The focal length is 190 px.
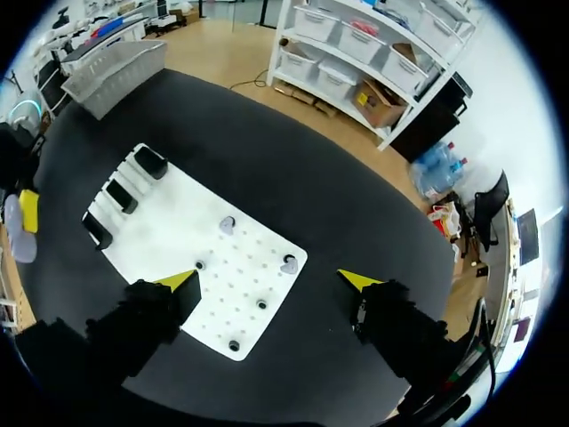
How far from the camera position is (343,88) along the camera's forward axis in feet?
3.756

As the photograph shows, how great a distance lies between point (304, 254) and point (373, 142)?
1.566 meters

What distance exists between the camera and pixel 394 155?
1.392 meters

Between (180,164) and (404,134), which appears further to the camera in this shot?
(404,134)

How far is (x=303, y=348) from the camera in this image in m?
0.179

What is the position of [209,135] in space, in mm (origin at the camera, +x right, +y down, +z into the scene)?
(-97, -109, 260)

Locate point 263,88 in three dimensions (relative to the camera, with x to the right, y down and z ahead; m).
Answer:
(-0.086, -1.048, 1.419)

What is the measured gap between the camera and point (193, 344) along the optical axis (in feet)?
0.528

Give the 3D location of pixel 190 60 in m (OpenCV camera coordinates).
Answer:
(-0.931, -1.653, 1.483)

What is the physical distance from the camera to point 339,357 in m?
0.179

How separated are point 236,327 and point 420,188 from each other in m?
1.723

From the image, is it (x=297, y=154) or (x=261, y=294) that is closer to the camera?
(x=261, y=294)

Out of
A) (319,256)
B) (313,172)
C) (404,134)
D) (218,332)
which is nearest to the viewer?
(218,332)

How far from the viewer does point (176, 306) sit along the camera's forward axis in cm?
7.0

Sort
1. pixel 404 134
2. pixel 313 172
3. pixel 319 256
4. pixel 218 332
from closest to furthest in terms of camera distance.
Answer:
pixel 218 332 < pixel 319 256 < pixel 313 172 < pixel 404 134

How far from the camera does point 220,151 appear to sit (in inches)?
9.92

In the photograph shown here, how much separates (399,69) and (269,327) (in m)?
1.396

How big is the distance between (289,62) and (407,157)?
1338 millimetres

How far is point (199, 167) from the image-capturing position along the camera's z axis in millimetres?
239

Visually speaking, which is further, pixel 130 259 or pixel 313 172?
pixel 313 172

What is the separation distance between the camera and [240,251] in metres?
0.205

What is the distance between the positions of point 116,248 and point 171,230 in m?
0.087

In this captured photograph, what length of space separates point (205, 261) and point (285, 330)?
0.401 feet
